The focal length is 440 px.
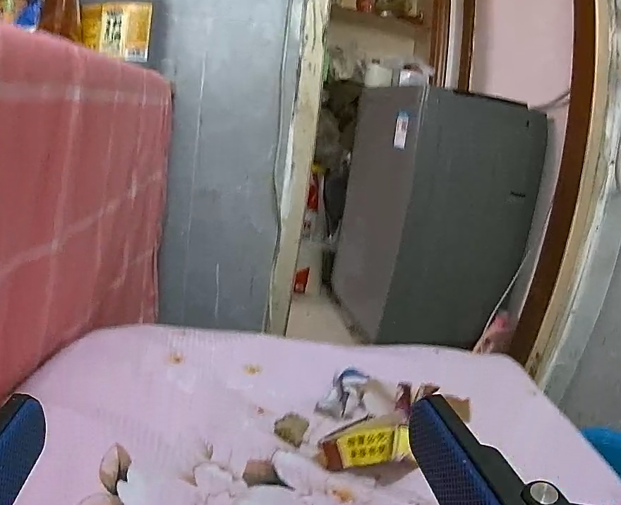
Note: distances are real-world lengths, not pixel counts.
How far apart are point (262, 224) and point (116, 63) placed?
46.5cm

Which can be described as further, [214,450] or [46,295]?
[46,295]

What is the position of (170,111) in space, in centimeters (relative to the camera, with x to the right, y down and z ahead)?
(-19.9, -21.0, 59.1)

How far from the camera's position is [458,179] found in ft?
3.901

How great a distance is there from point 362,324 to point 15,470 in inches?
53.75

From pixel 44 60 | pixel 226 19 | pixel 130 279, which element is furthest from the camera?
pixel 226 19

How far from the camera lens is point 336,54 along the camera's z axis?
1858 millimetres

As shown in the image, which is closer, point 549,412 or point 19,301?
point 19,301

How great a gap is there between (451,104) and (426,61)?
39.01 inches

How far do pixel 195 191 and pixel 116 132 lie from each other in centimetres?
36.5

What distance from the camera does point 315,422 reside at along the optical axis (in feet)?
0.968

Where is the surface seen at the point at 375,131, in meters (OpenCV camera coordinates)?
(0.223, -0.398, 1.390)

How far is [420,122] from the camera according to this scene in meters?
1.112

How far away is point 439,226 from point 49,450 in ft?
3.831

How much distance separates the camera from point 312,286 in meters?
1.781

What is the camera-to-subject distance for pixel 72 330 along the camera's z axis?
34.4 cm

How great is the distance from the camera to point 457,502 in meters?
0.080

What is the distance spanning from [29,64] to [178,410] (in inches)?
9.11

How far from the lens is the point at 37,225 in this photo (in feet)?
0.763

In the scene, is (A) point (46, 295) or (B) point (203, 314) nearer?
(A) point (46, 295)

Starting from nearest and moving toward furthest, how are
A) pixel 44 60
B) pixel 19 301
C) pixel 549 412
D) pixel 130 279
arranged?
pixel 44 60 < pixel 19 301 < pixel 549 412 < pixel 130 279

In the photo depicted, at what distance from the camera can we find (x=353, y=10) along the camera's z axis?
71.74 inches

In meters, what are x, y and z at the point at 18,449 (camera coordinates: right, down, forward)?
(-0.066, 0.046, 0.076)
